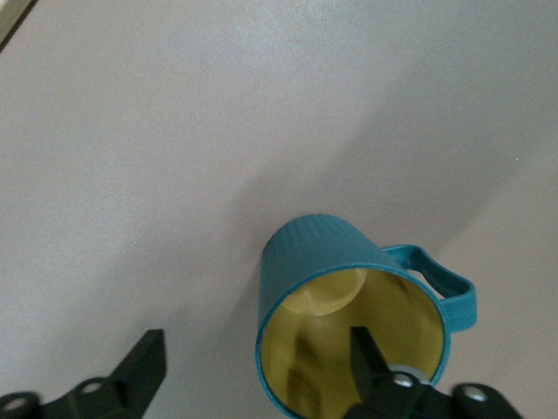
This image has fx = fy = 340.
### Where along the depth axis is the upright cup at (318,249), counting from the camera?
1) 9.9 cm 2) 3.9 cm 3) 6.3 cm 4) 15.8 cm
4

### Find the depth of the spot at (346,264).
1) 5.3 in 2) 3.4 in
1

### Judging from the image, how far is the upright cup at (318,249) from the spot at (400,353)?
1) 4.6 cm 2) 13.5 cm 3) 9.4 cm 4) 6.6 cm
4

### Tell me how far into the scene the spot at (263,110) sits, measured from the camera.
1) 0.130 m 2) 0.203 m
2

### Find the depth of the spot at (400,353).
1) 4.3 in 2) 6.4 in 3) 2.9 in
2

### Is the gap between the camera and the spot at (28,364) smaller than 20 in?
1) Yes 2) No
1

